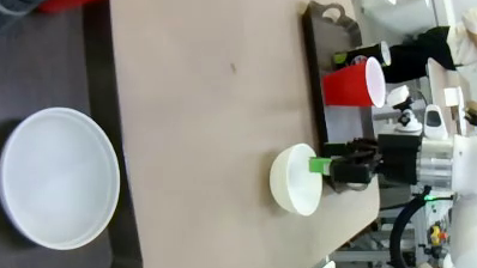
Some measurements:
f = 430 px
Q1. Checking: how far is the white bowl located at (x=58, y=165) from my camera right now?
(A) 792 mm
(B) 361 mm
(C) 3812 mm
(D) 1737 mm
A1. (B) 361 mm

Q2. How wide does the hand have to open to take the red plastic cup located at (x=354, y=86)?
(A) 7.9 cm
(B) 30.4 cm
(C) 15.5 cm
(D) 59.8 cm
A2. (A) 7.9 cm

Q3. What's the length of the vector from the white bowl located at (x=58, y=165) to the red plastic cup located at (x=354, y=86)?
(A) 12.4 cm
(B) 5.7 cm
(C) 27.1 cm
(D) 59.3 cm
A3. (D) 59.3 cm

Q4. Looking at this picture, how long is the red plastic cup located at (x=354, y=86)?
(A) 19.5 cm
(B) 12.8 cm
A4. (B) 12.8 cm

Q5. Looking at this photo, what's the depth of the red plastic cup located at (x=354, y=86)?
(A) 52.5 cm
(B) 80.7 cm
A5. (B) 80.7 cm

